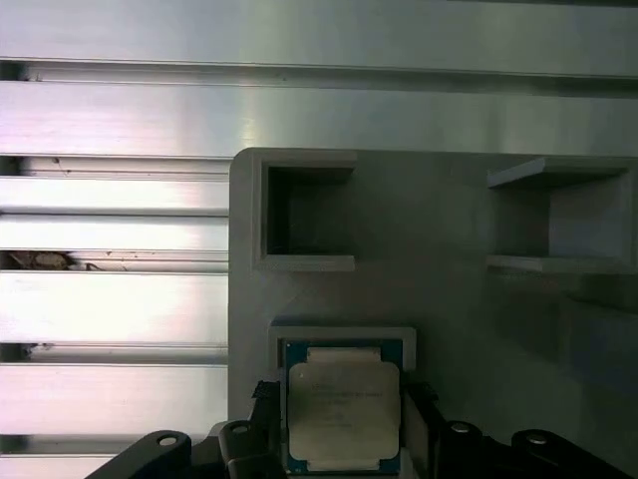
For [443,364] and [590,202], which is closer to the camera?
[590,202]

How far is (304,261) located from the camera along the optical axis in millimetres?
125

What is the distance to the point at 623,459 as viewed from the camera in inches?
6.75

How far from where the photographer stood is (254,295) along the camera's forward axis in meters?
0.163

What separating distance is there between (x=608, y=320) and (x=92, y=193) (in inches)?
8.31

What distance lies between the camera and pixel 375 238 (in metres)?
0.164

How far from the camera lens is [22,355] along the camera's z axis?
0.170m

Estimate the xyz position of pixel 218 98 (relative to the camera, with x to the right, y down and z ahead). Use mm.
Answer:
(-42, -62, 166)

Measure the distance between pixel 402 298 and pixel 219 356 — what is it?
0.269 feet

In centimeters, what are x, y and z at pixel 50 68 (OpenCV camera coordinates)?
(-11.5, -7.5, 16.6)

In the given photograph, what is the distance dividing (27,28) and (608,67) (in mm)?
249

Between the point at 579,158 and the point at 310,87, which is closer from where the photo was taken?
the point at 579,158

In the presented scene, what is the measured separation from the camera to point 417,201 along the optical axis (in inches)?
6.46

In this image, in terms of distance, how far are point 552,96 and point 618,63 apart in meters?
0.032

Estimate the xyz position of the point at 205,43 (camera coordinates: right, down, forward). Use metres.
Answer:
(-0.048, -0.085, 0.166)

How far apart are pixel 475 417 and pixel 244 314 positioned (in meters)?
0.108

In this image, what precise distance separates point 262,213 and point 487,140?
0.107 m

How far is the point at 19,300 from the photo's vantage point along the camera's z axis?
0.548 ft

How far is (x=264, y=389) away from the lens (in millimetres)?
138

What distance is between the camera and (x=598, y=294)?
16.8cm

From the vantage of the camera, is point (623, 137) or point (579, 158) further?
point (623, 137)
